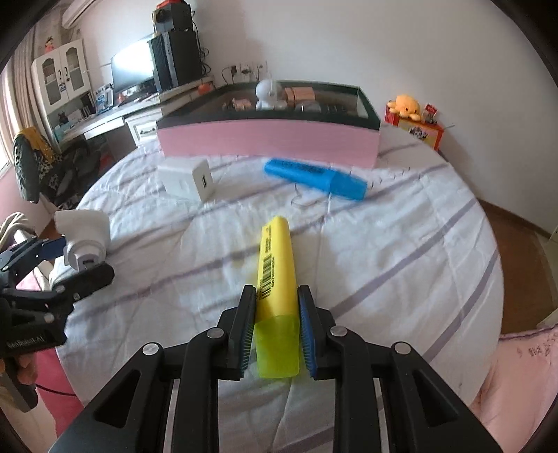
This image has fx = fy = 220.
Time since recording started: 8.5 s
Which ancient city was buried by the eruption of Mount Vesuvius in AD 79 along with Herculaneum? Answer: Pompeii
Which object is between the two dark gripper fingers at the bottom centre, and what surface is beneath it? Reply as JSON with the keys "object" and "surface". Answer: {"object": "yellow highlighter", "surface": "marble-patterned table"}
Is the distance from the camera to the white square plug charger near (188, 179) greater than the distance to the spot at pixel (389, 338)? (Y/N) Answer: Y
From this vantage point, how far off is the blue plastic highlighter pen near (314, 176)? Answer: 18.0 cm
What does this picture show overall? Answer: A black robotic gripper is at a yellow highlighter-like object on a round, marble-patterned table, with a blue pen-like object, white blocky items and an open box of things further back.
How far back from the lens is the yellow plastic highlighter pen near (277, 265)? Answer: 11.7 cm
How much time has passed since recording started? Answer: 8.5 seconds have passed since recording started.
Please give distance of the blue plastic highlighter pen near (314, 176) from the yellow plastic highlighter pen near (277, 265). Answer: 9.9 cm
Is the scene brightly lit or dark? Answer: The scene is brightly lit.
